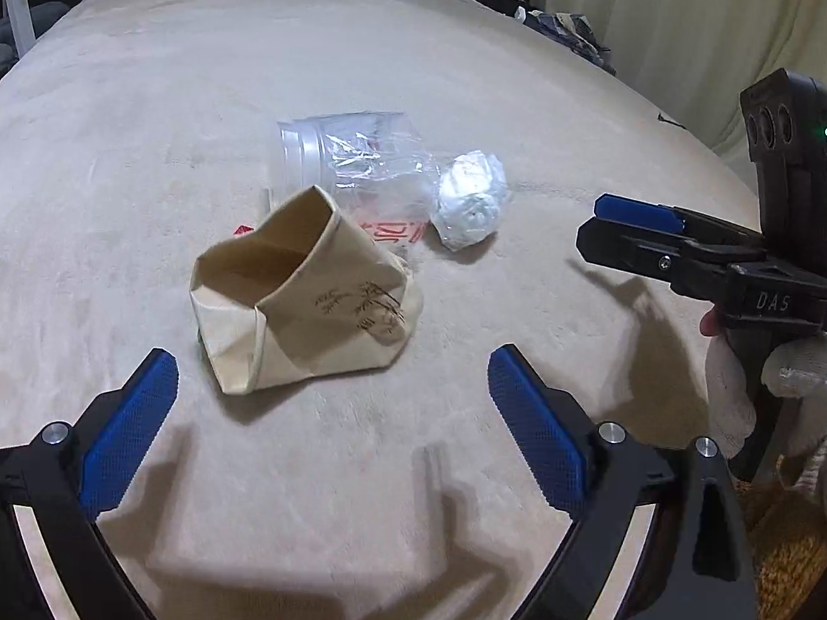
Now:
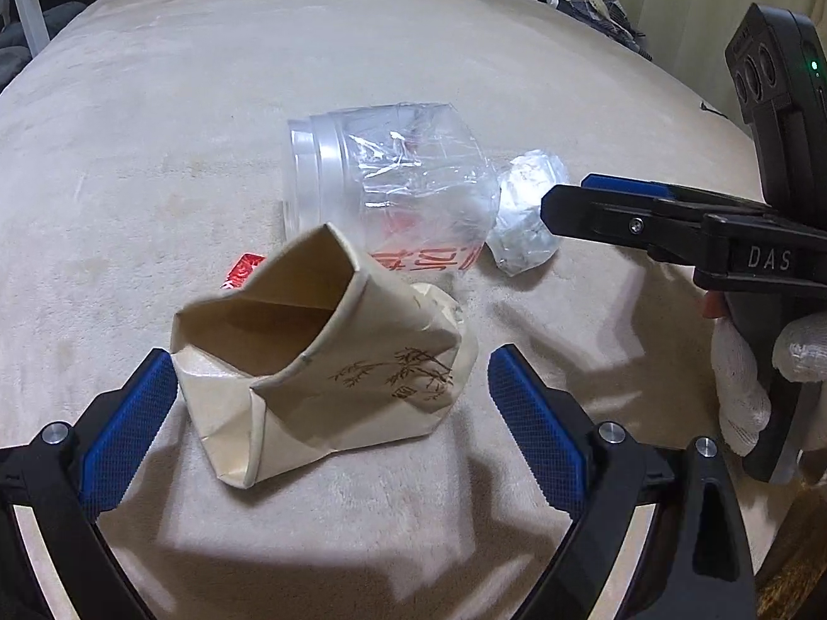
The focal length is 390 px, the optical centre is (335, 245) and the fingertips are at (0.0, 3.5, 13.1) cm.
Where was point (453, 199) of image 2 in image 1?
[403, 183]
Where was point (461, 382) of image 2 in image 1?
[410, 323]
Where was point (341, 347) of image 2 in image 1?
[321, 270]
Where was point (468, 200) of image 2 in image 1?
[415, 185]
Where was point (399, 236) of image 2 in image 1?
[361, 210]
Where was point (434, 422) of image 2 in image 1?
[391, 355]
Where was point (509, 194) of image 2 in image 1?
[451, 184]
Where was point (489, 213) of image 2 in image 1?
[430, 194]
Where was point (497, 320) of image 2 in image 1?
[444, 287]
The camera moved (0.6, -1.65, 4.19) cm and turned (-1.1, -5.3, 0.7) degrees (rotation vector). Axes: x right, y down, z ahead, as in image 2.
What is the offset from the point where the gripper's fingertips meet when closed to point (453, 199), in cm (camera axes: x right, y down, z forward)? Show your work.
Same point in image 1: (403, 183)
Lens distortion: small
Without the rotation = (403, 183) rotated by (1.1, 5.3, -0.7) degrees = (440, 173)
Parallax in y = 173 - 199 = -26 px
Pixels from centre = 173 - 245 = -72 px
Depth = (focal length * move down - pixels from centre * move ahead) / parallax = (390 * (-1.65) - (-72) * 4.19) / (-26) = (-643.5 - (-301.68)) / (-26) = -341.82 / (-26) = 13.1 cm
Right of the camera = (x - centre x) * depth / focal length = (453 - 335) * 13.1 / 390 = 4.0 cm
Down from the camera = (y - centre y) * depth / focal length = (199 - 245) * 13.1 / 390 = -1.5 cm
From the fingertips = (right, down, depth) - fingertips = (4.0, -1.5, 13.1) - (0.0, 3.5, 13.1) = (4.0, -5.0, 0.0) cm
Between the fingers? no
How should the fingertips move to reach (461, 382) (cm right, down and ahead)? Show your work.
Same point in image 1: (410, 323)
Lens distortion: too large to triangulate
Depth: about 12.1 cm
Right of the camera: about 4.2 cm
Down from the camera: about 4.6 cm
From the fingertips = (right, down, depth) - fingertips = (4.2, 4.6, 12.1) - (0.0, 3.5, 13.1) = (4.2, 1.1, -1.0) cm
Between the fingers? maybe
